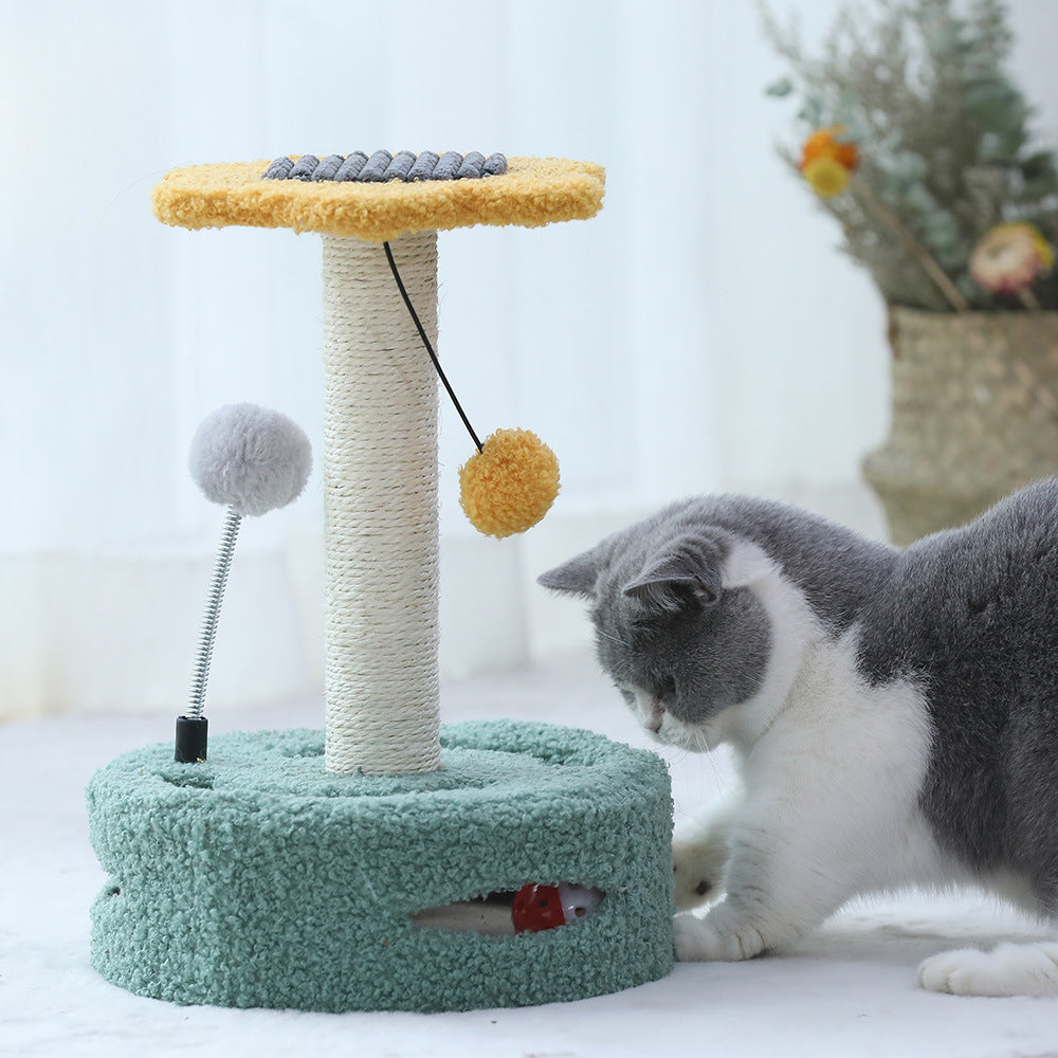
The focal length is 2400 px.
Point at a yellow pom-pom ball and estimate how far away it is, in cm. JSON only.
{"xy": [509, 482], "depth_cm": 130.6}
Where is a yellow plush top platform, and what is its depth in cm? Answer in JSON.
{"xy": [378, 200], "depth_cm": 122.7}
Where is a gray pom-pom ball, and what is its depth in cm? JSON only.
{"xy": [250, 458], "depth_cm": 132.3}
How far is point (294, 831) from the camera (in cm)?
122.4
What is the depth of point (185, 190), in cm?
128.3
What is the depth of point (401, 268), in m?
1.32
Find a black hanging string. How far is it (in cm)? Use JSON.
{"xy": [429, 346], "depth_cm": 132.0}
